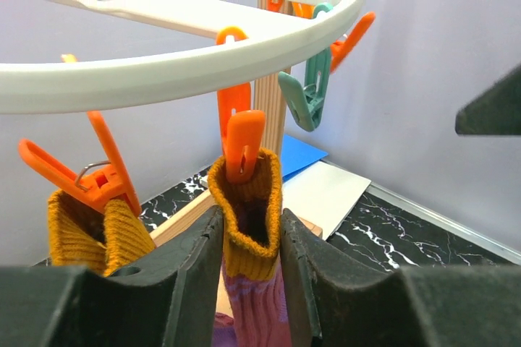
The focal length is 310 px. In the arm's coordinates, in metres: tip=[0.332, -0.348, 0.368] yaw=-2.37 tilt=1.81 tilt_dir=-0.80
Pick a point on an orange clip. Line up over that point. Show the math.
Orange clip: pixel (243, 144)
Spot straight below the gripper: (250, 220)
Offset right in the image: about -0.001 m
Offset up in the image: about 0.006 m
Image right, in the arm's axes = (cos(yaw), sin(yaw)) = (cos(-2.37), sin(-2.37)) = (-0.717, -0.697)
Image up, in the arm's axes = (-sin(yaw), cos(yaw)) = (0.697, -0.717)
Move = offset right * image right + offset up * image up = -0.001 * (-0.717, -0.697) + 0.006 * (0.697, -0.717) = (0.005, -0.004) m
New position = tip + move = (0.332, -0.348) + (0.005, -0.004) = (0.337, -0.352) m
Length of the move = sqrt(0.005^2 + (-0.004)^2) = 0.006 m
Lined up to begin with (within 0.02 m)? 0.006 < 0.02, so yes
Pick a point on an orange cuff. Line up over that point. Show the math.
Orange cuff: pixel (247, 217)
Spot straight below the gripper: (250, 220)
Offset right in the image: about -0.001 m
Offset up in the image: about 0.003 m
Image right, in the arm's axes = (cos(yaw), sin(yaw)) = (cos(-2.37), sin(-2.37)) = (-0.717, -0.697)
Image up, in the arm's axes = (-sin(yaw), cos(yaw)) = (0.697, -0.717)
Move = offset right * image right + offset up * image up = -0.001 * (-0.717, -0.697) + 0.003 * (0.697, -0.717) = (0.003, -0.001) m
New position = tip + move = (0.332, -0.348) + (0.003, -0.001) = (0.335, -0.349) m
Length of the move = sqrt(0.003^2 + (-0.001)^2) = 0.003 m
Lined up to begin with (within 0.02 m)? 0.003 < 0.02, so yes
